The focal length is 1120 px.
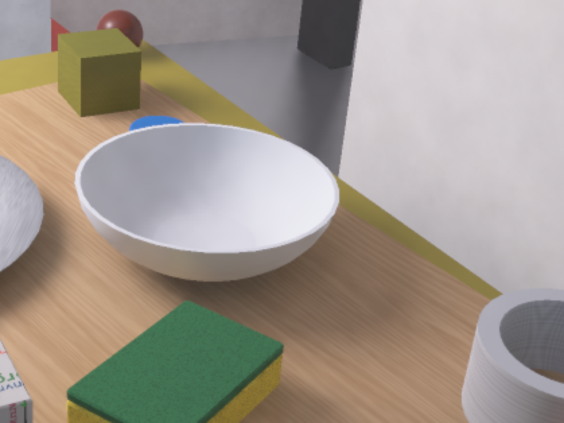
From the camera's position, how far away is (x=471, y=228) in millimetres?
1111

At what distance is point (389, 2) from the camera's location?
3.717 ft

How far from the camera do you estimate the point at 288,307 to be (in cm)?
66.6

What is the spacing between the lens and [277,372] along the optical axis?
0.593 metres

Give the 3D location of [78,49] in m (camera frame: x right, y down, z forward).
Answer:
(-0.153, -0.122, 0.847)

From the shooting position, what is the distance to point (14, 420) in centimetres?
45.5

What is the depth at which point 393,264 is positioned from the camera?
0.719 meters

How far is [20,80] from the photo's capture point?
2.971 ft

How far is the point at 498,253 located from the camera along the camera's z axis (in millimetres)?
1088

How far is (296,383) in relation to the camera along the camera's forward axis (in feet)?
1.987
